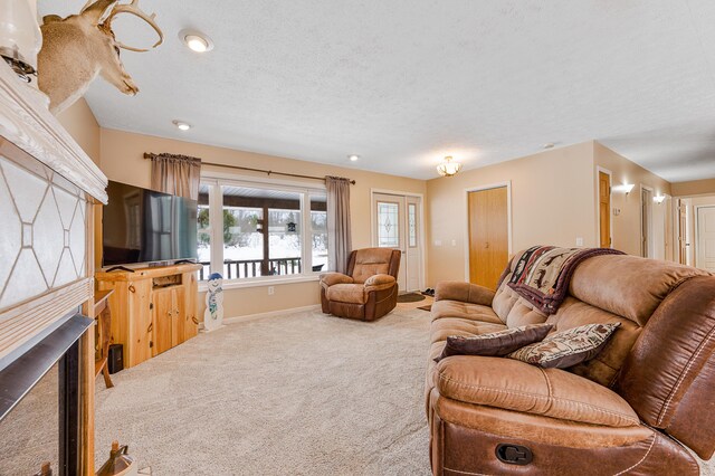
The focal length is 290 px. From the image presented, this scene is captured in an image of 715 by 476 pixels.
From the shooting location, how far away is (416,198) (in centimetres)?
637

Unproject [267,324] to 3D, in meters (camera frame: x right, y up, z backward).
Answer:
(-1.22, -1.17, -3.94)

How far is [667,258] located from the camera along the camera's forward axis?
20.8 feet

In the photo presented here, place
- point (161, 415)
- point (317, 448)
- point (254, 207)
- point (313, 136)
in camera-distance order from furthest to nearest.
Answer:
point (254, 207), point (313, 136), point (161, 415), point (317, 448)

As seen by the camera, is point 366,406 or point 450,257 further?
point 450,257

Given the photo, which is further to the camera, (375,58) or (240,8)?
(375,58)

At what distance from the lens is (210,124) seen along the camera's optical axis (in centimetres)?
330

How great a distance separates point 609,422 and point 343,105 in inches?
113

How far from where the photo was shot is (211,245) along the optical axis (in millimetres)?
4027

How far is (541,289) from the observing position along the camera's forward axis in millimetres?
1971

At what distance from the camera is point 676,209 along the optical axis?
6.95m

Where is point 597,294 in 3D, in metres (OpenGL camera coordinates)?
(1.23, -0.29, -1.49)

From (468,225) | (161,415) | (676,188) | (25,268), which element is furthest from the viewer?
(676,188)

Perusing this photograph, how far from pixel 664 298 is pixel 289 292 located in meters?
4.19

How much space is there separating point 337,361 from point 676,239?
884 cm

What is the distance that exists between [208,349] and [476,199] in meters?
4.89

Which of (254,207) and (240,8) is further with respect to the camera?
(254,207)

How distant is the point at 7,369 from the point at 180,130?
11.9ft

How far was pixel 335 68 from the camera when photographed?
224 cm

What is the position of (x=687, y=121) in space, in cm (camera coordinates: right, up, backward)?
(379, 134, -334)

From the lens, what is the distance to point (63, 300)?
0.73 meters

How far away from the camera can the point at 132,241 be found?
9.34 feet

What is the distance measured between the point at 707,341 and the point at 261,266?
15.6ft
